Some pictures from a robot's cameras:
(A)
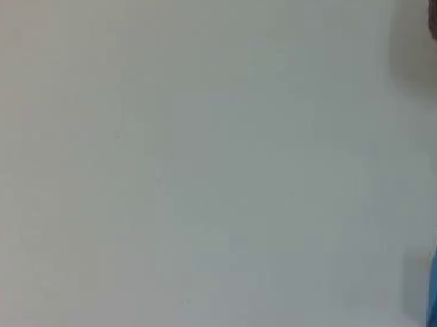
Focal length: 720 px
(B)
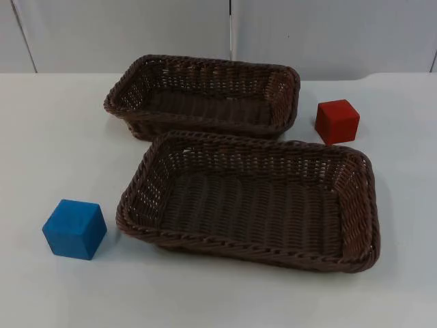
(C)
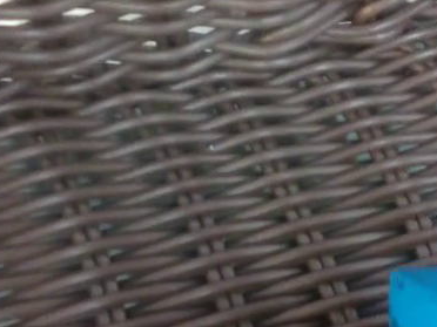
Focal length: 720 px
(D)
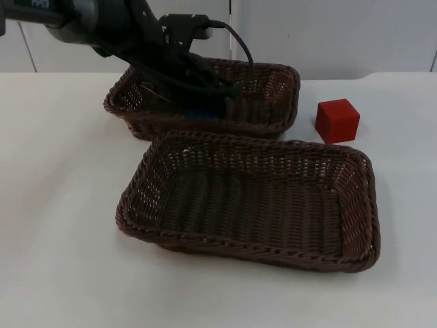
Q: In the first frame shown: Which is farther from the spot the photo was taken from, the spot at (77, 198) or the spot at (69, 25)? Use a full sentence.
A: Out of the spot at (77, 198) and the spot at (69, 25), the one further from the camera is the spot at (69, 25).
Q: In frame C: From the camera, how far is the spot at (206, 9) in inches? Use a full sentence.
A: Along the camera's viewing axis, the spot at (206, 9) is 5.8 inches out.
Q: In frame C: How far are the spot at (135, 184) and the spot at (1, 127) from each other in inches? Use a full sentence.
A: The distance of the spot at (135, 184) from the spot at (1, 127) is about 1.1 inches.
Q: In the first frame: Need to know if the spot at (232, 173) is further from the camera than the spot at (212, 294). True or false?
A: true
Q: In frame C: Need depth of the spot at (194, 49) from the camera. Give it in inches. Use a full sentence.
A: Seen from the camera, the spot at (194, 49) lies at a depth of 5.9 inches.
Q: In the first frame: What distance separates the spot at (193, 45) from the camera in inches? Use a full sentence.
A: Along the camera's viewing axis, the spot at (193, 45) is 26.5 inches out.
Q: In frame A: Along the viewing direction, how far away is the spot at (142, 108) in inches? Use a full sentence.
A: Looking through the camera, the spot at (142, 108) is about 24.2 inches away.
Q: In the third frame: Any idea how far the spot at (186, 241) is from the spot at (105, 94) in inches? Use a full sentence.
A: The direct distance between the spot at (186, 241) and the spot at (105, 94) works out to 1.4 inches.
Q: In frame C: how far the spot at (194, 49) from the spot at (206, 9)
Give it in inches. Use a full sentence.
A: distance from the spot at (194, 49) to the spot at (206, 9) is roughly 0.3 inches
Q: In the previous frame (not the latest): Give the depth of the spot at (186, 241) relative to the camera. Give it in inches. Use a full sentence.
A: The distance between the lens and the spot at (186, 241) is 5.6 inches.
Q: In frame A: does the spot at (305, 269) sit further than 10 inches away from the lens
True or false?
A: true
